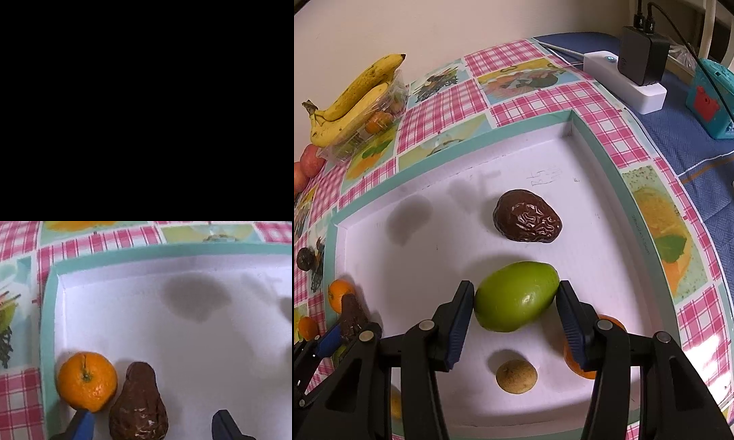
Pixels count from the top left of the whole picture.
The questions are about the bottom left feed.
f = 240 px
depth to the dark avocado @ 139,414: 12.0 cm
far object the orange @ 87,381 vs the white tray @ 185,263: The white tray
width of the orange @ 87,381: 3.5 cm
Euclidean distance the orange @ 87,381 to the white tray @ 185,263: 13.1 cm
